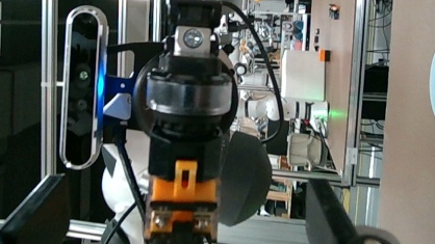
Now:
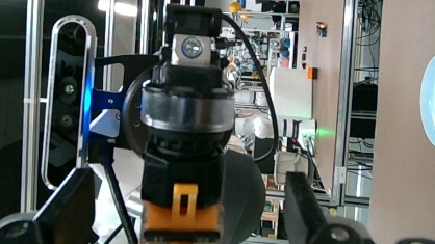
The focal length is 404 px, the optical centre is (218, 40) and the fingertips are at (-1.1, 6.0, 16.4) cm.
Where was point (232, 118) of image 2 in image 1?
[229, 102]
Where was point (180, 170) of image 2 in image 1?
[181, 148]
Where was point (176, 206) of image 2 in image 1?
[178, 180]
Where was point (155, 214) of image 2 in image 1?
[160, 187]
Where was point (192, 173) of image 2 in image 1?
[192, 152]
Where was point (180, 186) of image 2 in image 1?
[181, 162]
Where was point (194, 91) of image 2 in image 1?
[193, 79]
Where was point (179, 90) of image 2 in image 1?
[180, 78]
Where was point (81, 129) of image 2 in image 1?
[95, 112]
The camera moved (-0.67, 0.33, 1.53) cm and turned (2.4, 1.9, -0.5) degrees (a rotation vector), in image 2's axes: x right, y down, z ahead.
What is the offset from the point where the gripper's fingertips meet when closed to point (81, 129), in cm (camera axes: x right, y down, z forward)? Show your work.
In image 1: (95, 112)
Lens distortion: small
With the camera's turn undone = (95, 112) rotated by (-2.4, -1.9, 0.5) degrees = (78, 129)
Parallax in x = 78 − 81 = -3 px, too small to triangulate
Depth ≈ 28.0 cm
Right of the camera = (x − centre x) × depth ÷ focal length = (81 − 218) × 28.0 ÷ 404 = -9.5 cm
Down from the camera = (y − centre y) × depth ÷ focal length = (129 − 40) × 28.0 ÷ 404 = 6.2 cm
Offset = (right, down, depth) − fingertips = (-9.5, 6.2, 28.0) − (-1.1, 6.0, 16.4) = (-8.4, 0.2, 11.6) cm
If I closed now, would that point be between the fingertips? no
